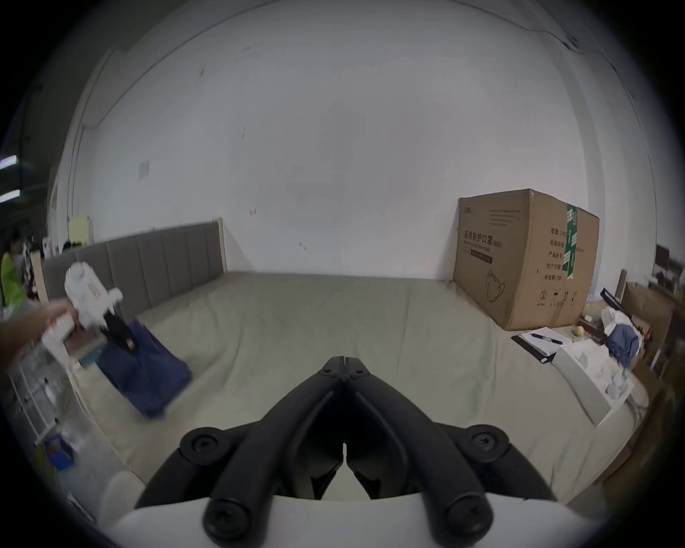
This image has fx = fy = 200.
Judging by eye, point (x=173, y=312) is 640 mm from the camera.
The camera sees point (x=431, y=216) at a depth of 1063 mm.
Point (x=437, y=288) has a depth from the camera of 980 mm.
The camera is separated from point (x=373, y=265) by 1180 mm.
The image puts point (x=265, y=364) at a depth of 435 mm.
